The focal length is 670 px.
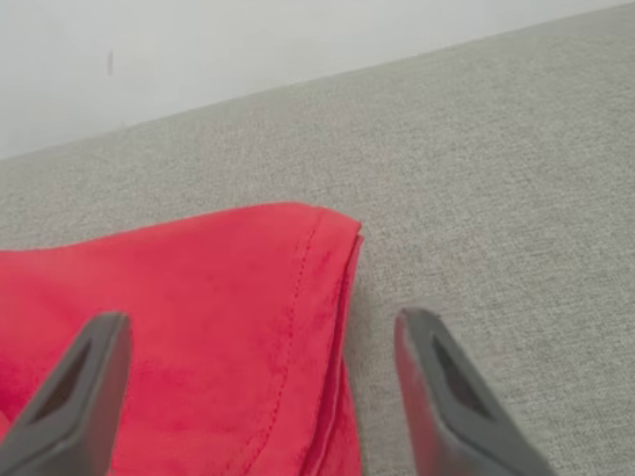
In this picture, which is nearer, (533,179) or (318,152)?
(533,179)

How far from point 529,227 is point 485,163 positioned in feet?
0.17

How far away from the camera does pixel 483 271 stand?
236 millimetres

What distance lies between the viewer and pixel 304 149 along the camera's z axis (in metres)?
0.34

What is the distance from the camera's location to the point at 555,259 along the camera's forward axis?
0.23m

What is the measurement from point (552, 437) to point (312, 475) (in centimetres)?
6.7

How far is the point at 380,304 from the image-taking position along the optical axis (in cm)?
23.2

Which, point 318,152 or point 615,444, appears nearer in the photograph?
point 615,444

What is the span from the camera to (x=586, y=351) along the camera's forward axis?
20.0cm

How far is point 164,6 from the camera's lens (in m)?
0.57

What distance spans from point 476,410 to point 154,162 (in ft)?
1.01

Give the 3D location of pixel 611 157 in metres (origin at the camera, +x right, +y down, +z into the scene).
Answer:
(0.121, -0.033, 0.280)

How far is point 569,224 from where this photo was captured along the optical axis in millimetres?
249

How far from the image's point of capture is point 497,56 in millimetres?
403

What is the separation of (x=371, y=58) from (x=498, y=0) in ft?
0.38

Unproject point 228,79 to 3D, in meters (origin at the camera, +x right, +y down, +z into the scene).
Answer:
(-0.079, -0.141, 0.602)

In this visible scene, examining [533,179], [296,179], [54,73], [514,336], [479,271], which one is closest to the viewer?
[514,336]

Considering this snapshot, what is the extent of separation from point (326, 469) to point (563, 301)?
0.10 m

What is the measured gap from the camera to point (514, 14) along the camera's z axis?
0.59m

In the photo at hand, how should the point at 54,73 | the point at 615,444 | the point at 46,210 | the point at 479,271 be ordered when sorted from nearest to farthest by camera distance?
the point at 615,444 < the point at 479,271 < the point at 46,210 < the point at 54,73

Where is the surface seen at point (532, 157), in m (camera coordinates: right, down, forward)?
(0.092, -0.034, 0.291)
